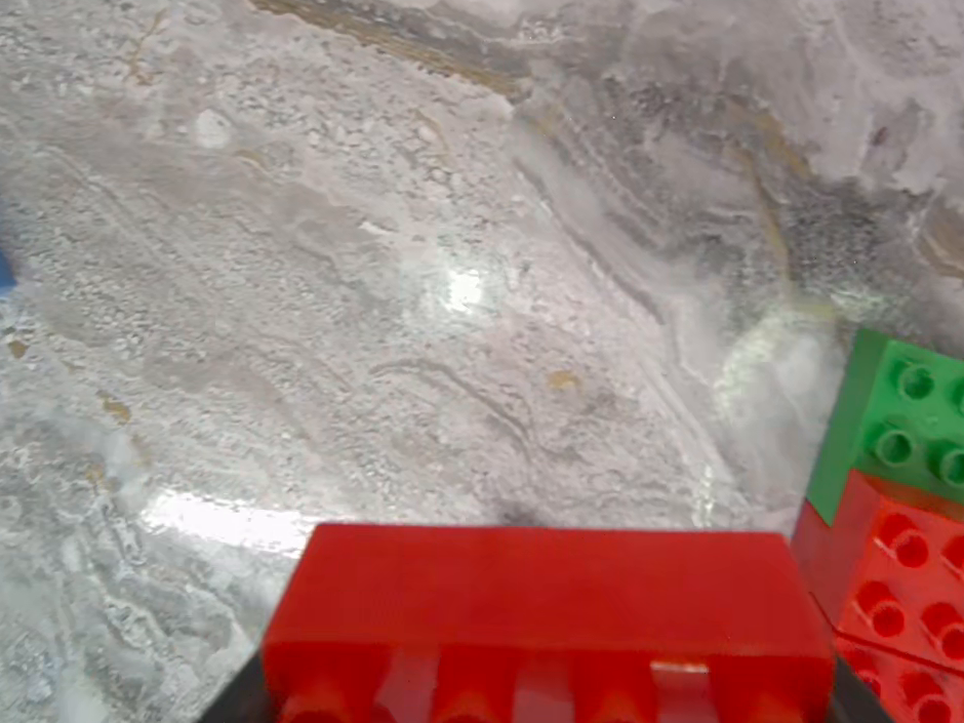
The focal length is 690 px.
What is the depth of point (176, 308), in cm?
20.1
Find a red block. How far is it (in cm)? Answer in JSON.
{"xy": [531, 687], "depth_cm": 7.6}
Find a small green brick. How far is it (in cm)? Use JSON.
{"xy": [915, 418], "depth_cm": 17.3}
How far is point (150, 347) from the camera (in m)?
0.202
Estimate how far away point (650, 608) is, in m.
0.080
